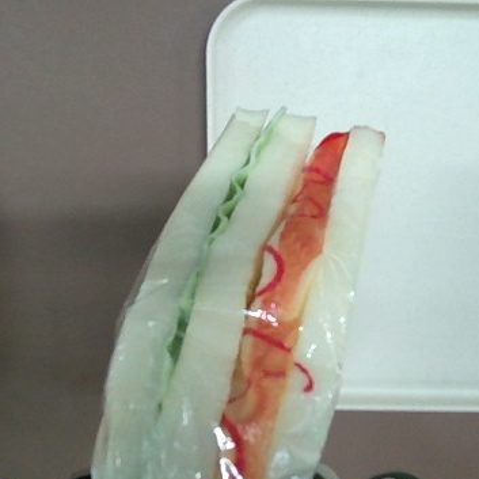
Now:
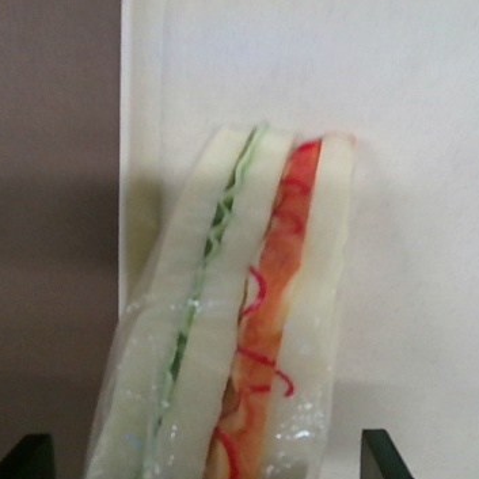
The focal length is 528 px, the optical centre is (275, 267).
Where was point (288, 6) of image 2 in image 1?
[293, 49]
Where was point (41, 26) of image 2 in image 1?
[154, 66]
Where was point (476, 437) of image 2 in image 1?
[414, 283]
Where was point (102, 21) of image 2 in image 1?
[189, 61]
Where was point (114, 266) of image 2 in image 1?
hidden
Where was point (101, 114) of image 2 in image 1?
[190, 113]
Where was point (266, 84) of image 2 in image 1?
[284, 91]
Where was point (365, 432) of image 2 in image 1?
on the gripper
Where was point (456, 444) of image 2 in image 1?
[403, 288]
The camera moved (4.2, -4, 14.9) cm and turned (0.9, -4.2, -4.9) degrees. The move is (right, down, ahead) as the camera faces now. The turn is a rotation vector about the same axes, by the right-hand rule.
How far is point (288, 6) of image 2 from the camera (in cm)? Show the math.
Same point in image 1: (293, 49)
Lens distortion: small
With the camera's turn undone = (293, 49) rotated by (-0.9, 4.2, 4.9) degrees = (350, 61)
Parallax in x = 350 - 288 = 62 px
Pixels from centre = 350 - 275 = 75 px
Depth = (focal length * move right - pixels from centre * move ahead) / parallax = (528 * 4.2 - 75 * 14.9) / 62 = (2217.6 - 1117.5) / 62 = 1100.1 / 62 = 17.7 cm
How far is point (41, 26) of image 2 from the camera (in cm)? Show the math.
Same point in image 1: (154, 66)
Lens distortion: small
With the camera's turn undone = (154, 66) rotated by (-0.9, 4.2, 4.9) degrees = (212, 70)
Parallax in x = 212 - 41 = 171 px
Pixels from centre = 212 - 275 = -63 px
Depth = (focal length * move right - pixels from centre * move ahead) / parallax = (528 * 4.2 - (-63) * 14.9) / 171 = (2217.6 - (-938.7)) / 171 = 3156.3 / 171 = 18.5 cm
